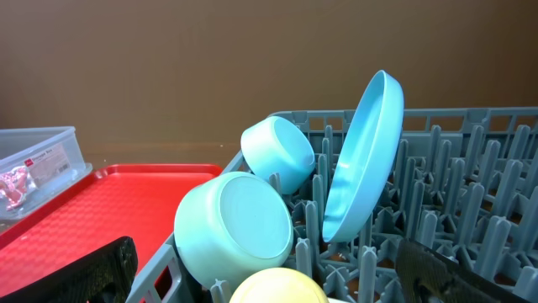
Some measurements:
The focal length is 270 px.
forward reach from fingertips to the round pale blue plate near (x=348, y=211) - 107 mm.
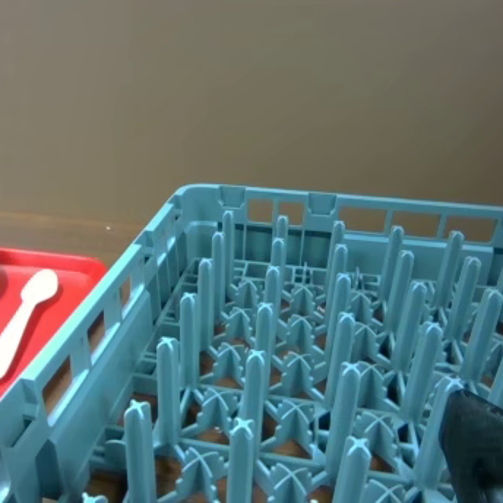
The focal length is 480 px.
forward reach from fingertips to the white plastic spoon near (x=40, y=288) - 340 mm.
